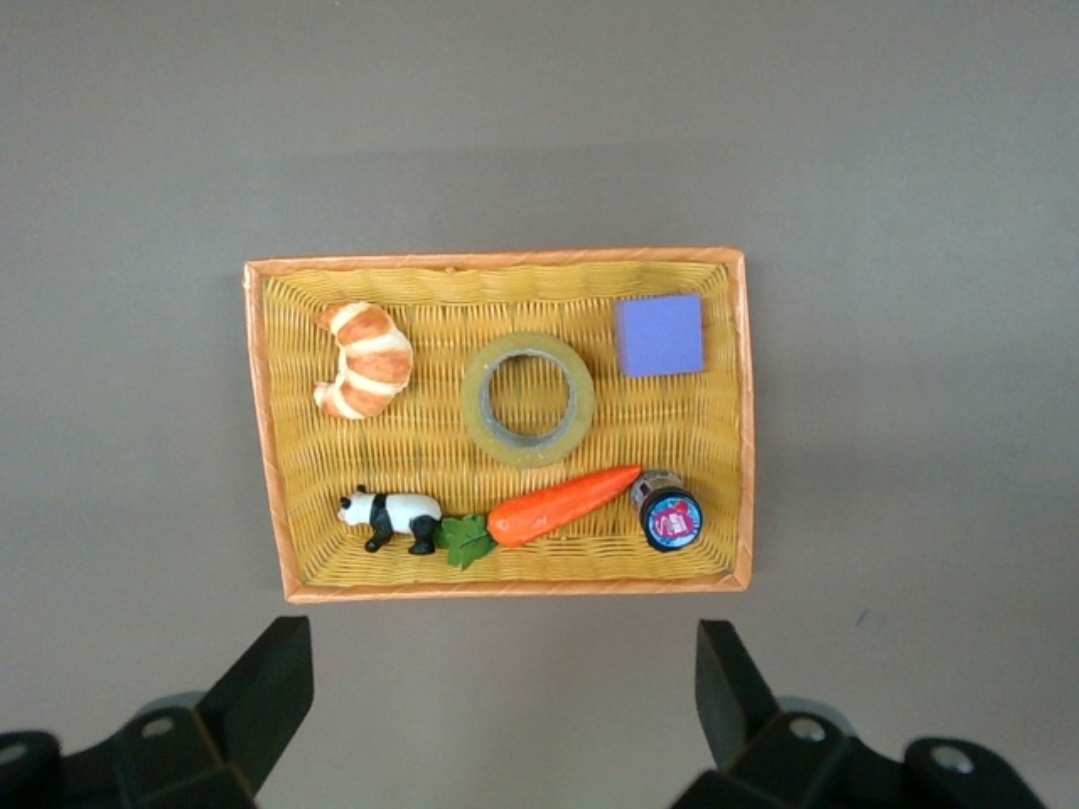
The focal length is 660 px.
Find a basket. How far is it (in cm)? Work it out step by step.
Pixel: (687, 425)
Edge pixels: (261, 431), (753, 417)
Size in the image = √((753 − 261)² + (431 − 417)²) = 492 px
Actual size ≈ 39.6 cm
Depth = focal length × actual size ÷ size in the image = 660 × 39.6 ÷ 492 = 53.1 cm
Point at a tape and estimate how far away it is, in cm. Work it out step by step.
Pixel: (511, 447)
Edge pixels: (528, 334), (528, 467)
Size in the image = 467 − 334 = 133 px
Actual size ≈ 11.0 cm
Depth = focal length × actual size ÷ size in the image = 660 × 11.0 ÷ 133 = 54.6 cm
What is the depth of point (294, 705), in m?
0.143
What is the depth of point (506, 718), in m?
0.634
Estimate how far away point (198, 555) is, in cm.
60.6
